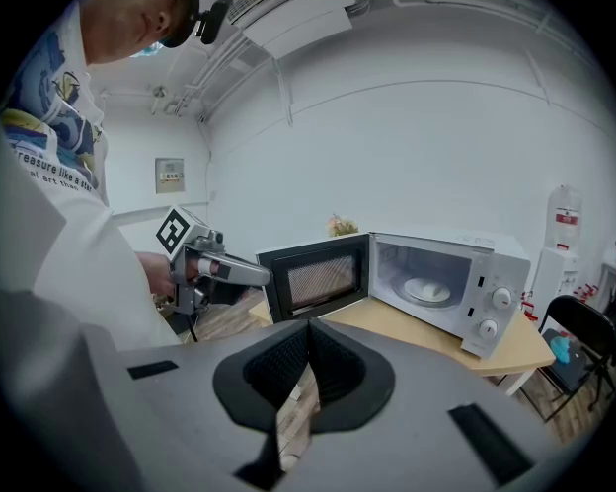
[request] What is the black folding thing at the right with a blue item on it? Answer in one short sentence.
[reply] It is a folding chair.
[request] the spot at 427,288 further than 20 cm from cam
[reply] Yes.
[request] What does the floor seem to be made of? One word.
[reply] Wood
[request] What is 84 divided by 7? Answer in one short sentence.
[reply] 84 divided by 7 is 12.
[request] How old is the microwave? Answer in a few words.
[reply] Can't tell from the photo.
